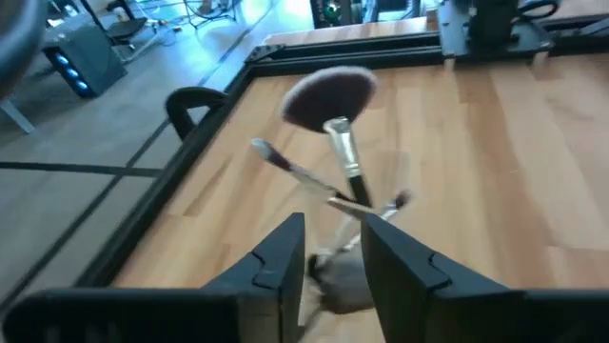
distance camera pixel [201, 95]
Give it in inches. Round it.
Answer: Estimated at 17 in.
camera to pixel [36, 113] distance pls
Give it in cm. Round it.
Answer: Depth: 289 cm.
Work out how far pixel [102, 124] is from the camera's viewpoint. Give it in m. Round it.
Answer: Maybe 2.46 m.
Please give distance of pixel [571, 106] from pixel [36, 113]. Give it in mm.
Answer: Close to 3866 mm.
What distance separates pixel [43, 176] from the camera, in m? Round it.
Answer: Depth: 2.08 m.
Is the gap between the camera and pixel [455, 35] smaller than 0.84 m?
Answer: yes
